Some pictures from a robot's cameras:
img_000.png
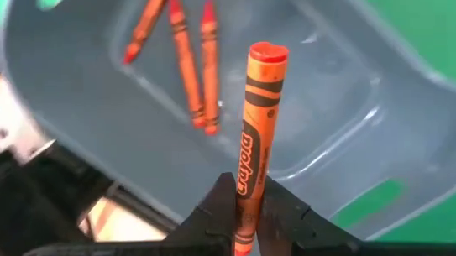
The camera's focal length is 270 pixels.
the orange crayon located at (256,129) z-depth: 0.068 meters
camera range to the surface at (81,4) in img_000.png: 0.151 meters
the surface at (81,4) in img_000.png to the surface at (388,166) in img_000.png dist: 0.196 meters
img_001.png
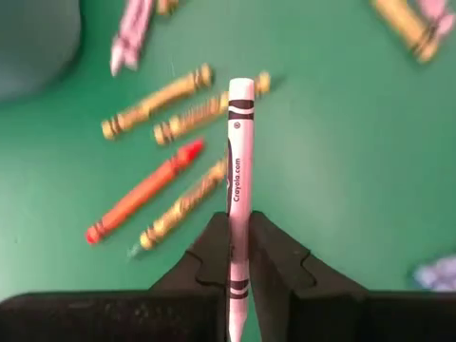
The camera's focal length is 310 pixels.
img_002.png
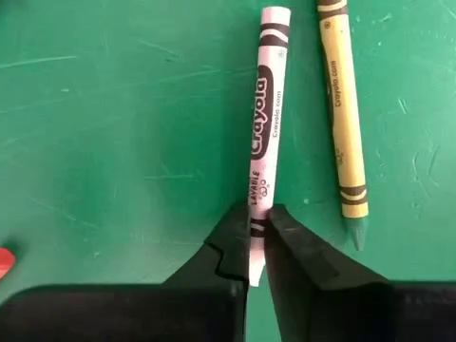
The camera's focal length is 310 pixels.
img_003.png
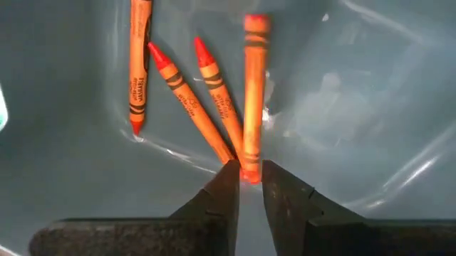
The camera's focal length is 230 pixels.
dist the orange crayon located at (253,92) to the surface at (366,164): 0.083 meters
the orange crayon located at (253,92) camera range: 0.103 meters
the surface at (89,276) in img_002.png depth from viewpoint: 0.093 meters
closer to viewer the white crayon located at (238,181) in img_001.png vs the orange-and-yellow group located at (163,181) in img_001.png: the white crayon
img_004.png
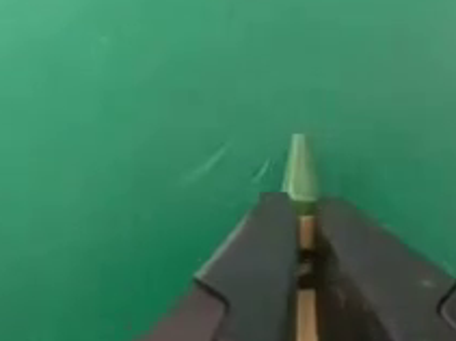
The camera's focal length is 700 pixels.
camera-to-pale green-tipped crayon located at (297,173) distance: 0.118 meters
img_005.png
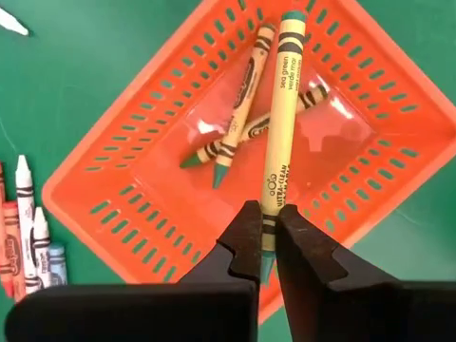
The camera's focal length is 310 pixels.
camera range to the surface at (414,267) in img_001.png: 0.172 meters
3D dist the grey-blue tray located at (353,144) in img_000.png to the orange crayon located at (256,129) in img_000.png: 0.151 meters
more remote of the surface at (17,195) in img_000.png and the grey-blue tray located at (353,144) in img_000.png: the grey-blue tray located at (353,144) in img_000.png
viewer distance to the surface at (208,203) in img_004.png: 0.123 meters
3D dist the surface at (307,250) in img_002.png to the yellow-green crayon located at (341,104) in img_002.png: 0.042 meters
